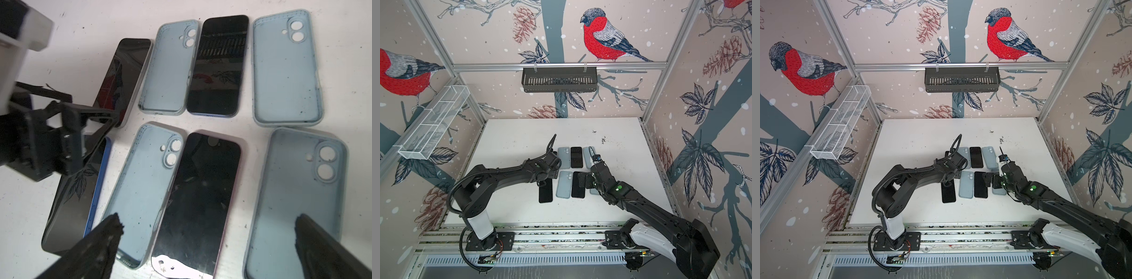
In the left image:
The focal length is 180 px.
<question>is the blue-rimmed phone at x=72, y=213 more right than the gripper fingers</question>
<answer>no</answer>
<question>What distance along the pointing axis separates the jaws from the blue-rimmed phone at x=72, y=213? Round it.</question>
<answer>approximately 4 in</answer>
